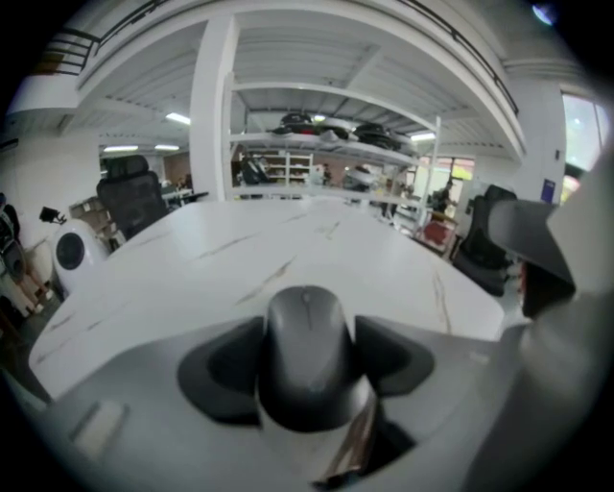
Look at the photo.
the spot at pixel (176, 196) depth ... 3507 mm
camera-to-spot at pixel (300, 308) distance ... 93 mm
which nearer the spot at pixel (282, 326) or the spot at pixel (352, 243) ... the spot at pixel (282, 326)
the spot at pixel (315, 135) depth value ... 912 mm
